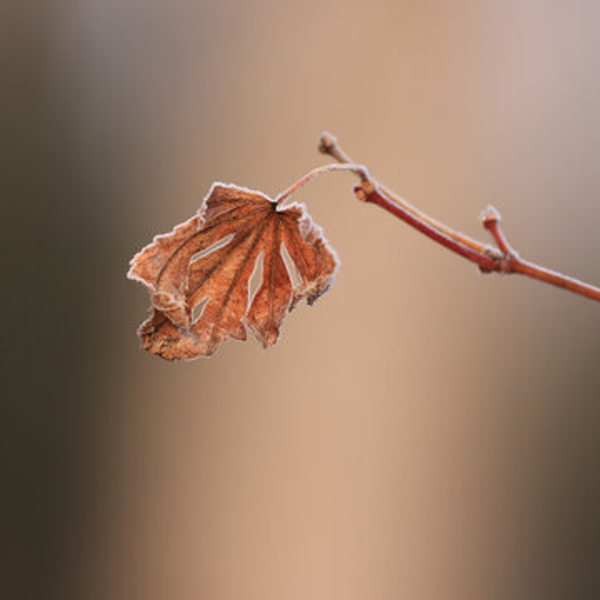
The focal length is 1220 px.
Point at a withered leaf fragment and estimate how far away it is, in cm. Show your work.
Location: (229, 272)
Edges: (139, 330), (317, 225)
Apparent span = √((317 − 139)² + (330 − 225)²) = 207 px
Physical span ≈ 3.9 cm
Depth = focal length × physical span / apparent span = 1220 × 3.9 / 207 = 23.0 cm
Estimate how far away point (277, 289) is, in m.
0.238
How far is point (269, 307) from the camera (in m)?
0.237
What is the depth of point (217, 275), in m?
0.235
